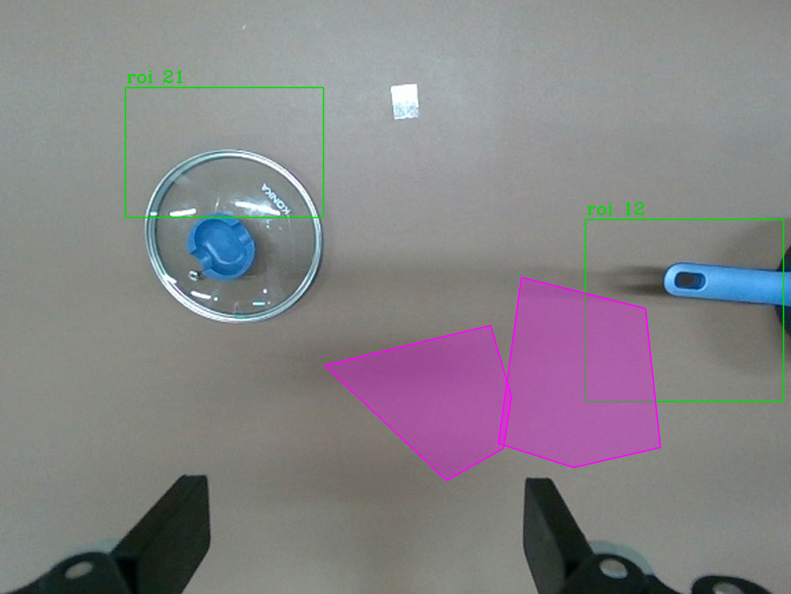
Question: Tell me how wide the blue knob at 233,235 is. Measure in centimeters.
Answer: 5.4

